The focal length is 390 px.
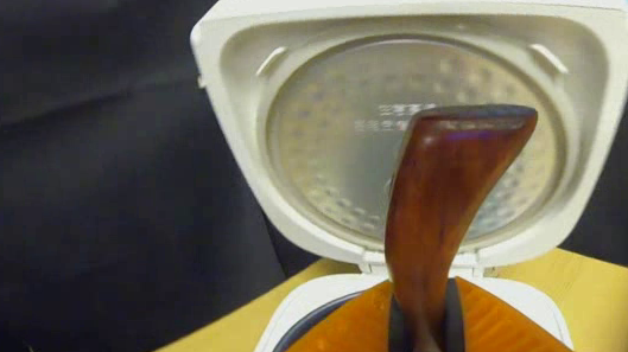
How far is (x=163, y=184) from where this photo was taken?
937 mm

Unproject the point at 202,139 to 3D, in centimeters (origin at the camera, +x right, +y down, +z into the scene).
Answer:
(-23.3, -7.5, 76.2)

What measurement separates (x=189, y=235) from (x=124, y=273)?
0.231 metres

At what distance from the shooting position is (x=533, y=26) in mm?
146

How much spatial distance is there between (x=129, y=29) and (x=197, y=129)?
291mm

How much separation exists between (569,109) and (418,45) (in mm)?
94

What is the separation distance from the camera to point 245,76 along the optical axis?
21.3 centimetres

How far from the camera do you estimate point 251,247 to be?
0.941 metres

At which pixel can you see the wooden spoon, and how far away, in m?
[439, 197], 0.087 m

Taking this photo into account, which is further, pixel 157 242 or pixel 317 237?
pixel 157 242

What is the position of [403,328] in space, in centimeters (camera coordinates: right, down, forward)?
(2.3, 5.5, 10.7)

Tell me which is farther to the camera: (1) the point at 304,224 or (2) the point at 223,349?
(2) the point at 223,349

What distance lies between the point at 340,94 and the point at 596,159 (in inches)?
6.29

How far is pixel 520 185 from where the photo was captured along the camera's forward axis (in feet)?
0.725

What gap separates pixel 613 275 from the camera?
1.290 ft

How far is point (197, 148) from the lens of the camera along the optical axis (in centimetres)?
79.1

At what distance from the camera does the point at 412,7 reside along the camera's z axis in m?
0.151

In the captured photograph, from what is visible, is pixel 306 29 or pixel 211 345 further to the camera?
pixel 211 345
